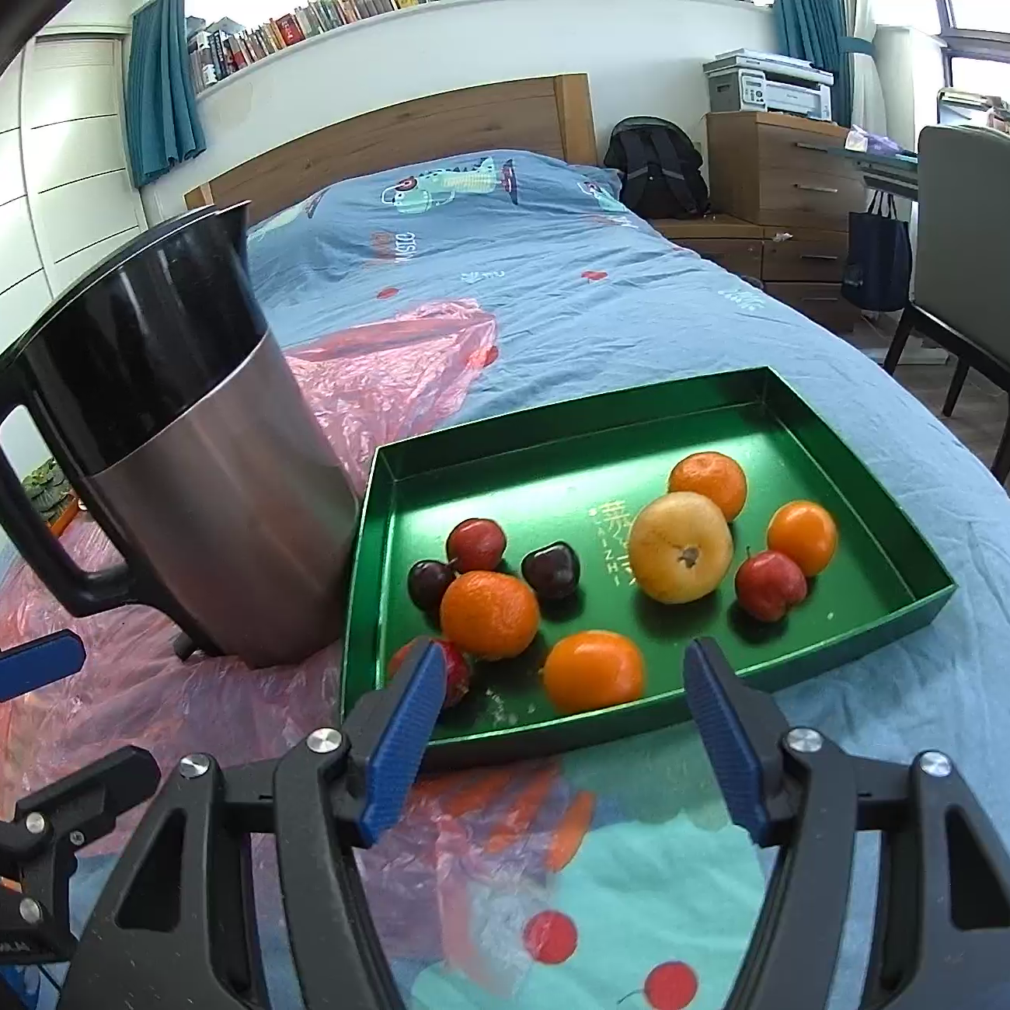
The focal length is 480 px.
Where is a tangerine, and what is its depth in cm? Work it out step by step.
Position in the image: (714, 475)
Edges: (678, 463), (746, 498)
Size in pixels = √((746 - 678)² + (498 - 463)²) = 76 px
Actual size ≈ 4.2 cm
Distance = focal length × actual size / size in pixels = 480 × 4.2 / 76 = 26.5 cm
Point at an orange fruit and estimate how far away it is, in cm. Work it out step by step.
Position in the image: (489, 611)
Edges: (442, 599), (537, 630)
Size in pixels = √((537 - 442)² + (630 - 599)²) = 100 px
Actual size ≈ 4.6 cm
Distance = focal length × actual size / size in pixels = 480 × 4.6 / 100 = 22.1 cm
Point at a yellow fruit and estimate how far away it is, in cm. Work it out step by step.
Position in the image: (679, 538)
Edges: (660, 497), (698, 597)
Size in pixels = √((698 - 660)² + (597 - 497)²) = 107 px
Actual size ≈ 5.0 cm
Distance = focal length × actual size / size in pixels = 480 × 5.0 / 107 = 22.4 cm
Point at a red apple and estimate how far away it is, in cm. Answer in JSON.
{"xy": [770, 583], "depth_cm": 20.5}
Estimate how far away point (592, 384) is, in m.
0.394
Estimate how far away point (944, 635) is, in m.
0.184
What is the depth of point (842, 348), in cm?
42.2
